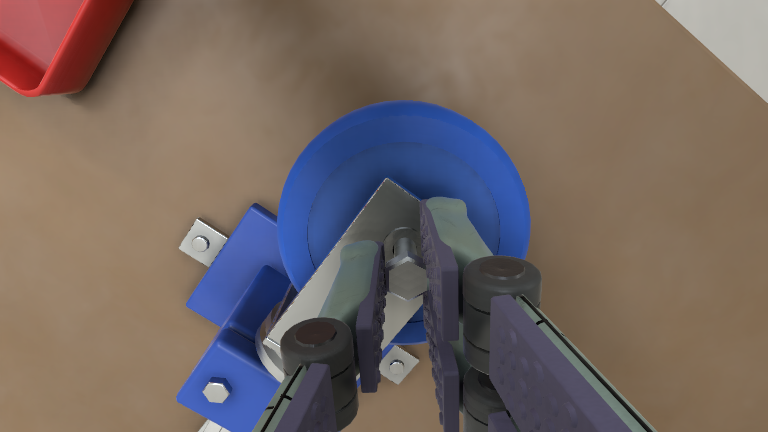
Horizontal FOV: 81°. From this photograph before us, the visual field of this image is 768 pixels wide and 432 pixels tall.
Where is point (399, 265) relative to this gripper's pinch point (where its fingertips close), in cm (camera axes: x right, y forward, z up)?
(-0.1, 0.6, 0.7)

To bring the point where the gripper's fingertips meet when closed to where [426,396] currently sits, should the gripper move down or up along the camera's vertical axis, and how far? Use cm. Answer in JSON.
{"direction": "down", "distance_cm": 10.0}

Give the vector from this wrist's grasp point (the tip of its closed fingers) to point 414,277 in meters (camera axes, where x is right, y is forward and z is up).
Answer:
(0.003, 0.007, 0.003)

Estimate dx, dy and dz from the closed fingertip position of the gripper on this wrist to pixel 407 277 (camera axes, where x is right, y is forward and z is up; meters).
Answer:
(0.001, 0.007, 0.003)

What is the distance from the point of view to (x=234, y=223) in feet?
0.880

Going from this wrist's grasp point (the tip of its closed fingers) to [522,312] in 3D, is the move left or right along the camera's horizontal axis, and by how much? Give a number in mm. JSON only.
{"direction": "right", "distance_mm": 17}

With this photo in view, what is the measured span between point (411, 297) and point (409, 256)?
13mm

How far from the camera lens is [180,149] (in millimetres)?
255

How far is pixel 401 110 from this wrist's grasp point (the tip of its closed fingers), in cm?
6.6

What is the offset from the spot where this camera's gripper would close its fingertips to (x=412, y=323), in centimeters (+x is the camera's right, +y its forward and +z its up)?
(0.6, 5.5, -2.2)

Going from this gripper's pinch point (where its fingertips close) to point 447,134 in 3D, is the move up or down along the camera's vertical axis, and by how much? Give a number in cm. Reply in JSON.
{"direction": "up", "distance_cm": 5.0}

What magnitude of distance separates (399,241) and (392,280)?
0.081 ft

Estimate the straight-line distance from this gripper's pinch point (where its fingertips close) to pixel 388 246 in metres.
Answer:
0.034

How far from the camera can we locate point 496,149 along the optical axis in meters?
0.163

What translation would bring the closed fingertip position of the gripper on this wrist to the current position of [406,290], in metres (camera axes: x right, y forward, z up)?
(0.001, 0.008, -0.001)

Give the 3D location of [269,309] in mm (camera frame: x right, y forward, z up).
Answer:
(-58, 229, -47)

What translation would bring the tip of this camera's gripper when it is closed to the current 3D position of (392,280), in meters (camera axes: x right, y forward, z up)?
(-0.003, 0.007, 0.002)

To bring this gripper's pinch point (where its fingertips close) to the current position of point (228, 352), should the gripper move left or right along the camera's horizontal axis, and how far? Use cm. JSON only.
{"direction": "left", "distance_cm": 7.2}

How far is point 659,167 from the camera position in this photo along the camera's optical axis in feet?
0.830
